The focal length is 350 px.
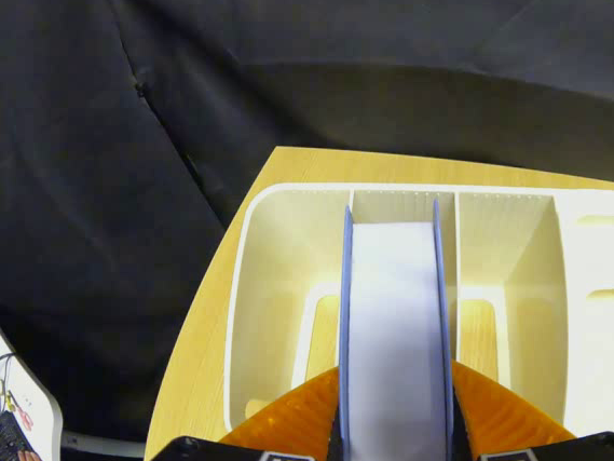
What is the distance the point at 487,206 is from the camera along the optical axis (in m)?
0.240

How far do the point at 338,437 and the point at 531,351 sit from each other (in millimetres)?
253

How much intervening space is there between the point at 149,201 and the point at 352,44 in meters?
0.536

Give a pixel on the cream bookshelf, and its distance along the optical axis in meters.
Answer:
(277,263), 0.313 meters

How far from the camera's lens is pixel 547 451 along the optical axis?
0.051m

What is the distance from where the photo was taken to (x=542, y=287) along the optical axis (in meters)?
0.238

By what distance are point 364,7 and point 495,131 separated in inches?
10.69

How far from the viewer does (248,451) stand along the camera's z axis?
71 mm

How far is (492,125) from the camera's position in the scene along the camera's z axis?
406mm

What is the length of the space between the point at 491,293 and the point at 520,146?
26.1 cm

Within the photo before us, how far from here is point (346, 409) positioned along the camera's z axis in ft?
0.332

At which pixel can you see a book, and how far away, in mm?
(396,317), 120 mm

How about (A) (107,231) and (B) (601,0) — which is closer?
(B) (601,0)

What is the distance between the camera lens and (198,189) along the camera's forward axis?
76.0 cm

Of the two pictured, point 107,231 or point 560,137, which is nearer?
point 560,137

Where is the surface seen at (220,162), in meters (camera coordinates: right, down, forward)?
(-0.192, -0.162, 0.711)

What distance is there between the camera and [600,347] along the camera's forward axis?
0.559ft

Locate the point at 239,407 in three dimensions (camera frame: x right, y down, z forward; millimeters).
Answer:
(-58, 143, 215)

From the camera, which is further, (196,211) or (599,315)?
(196,211)
